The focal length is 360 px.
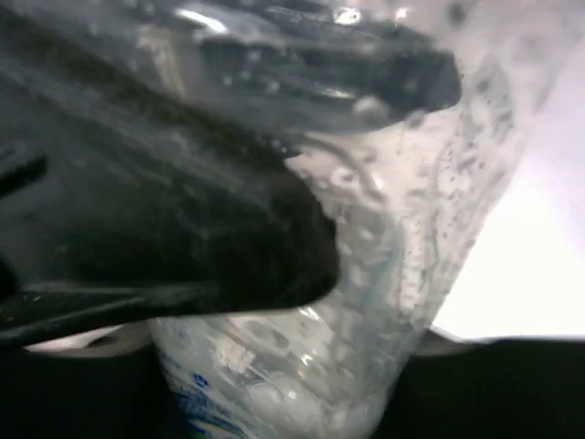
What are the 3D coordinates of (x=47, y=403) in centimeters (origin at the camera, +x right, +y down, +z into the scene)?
(-2.4, 1.8, 3.5)

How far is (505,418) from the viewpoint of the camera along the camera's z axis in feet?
0.100

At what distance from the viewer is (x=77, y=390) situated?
1.53 inches

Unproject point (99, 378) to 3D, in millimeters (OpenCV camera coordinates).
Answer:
(-23, 19, 43)

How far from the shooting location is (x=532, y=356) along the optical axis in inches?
1.30

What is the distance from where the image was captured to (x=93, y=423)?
0.136 feet

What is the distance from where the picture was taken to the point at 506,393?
31 mm

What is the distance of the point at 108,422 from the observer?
0.146ft

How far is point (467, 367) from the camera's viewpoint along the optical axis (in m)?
0.034

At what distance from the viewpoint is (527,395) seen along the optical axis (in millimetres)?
31

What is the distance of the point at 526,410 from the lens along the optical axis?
30 mm

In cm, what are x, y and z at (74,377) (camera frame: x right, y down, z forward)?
(-2.4, 1.7, 3.8)
